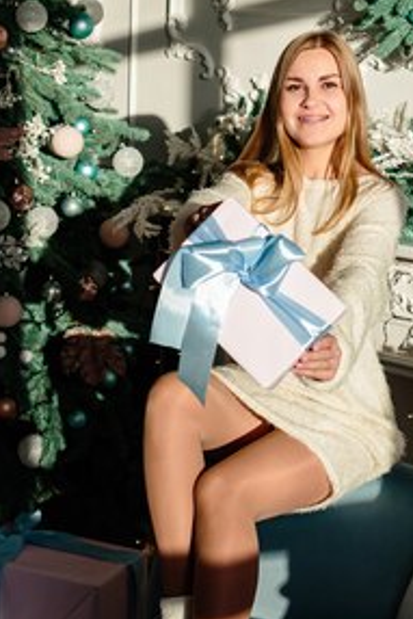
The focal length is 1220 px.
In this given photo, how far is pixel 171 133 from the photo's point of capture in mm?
4504

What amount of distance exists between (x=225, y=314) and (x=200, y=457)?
14.2 inches

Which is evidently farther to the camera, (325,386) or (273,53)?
(273,53)

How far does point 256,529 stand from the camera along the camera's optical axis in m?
2.61

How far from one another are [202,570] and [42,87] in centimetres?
176

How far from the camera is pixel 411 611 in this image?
2.49 metres

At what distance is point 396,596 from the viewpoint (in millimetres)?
2586

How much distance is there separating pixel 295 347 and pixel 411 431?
1.71 meters

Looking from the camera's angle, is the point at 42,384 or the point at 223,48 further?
the point at 223,48

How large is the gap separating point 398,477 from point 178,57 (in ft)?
7.55

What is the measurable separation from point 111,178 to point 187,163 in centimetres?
39

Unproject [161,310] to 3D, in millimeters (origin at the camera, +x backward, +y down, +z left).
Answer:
(-2468, 2, 91)

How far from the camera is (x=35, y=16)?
357 cm

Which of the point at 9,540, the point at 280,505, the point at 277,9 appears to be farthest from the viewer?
the point at 277,9

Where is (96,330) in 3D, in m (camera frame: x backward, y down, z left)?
(-3.73, 0.06, 0.33)

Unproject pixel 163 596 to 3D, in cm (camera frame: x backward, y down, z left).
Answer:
(-254, 59, 9)

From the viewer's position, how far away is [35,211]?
145 inches

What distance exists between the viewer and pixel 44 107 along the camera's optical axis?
3648 mm

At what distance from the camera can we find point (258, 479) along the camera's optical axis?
249 cm

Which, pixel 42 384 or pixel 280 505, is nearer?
pixel 280 505

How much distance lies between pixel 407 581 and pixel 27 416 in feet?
4.96

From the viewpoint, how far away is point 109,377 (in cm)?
369

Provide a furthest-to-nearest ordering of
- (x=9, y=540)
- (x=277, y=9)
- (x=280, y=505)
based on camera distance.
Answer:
1. (x=277, y=9)
2. (x=9, y=540)
3. (x=280, y=505)
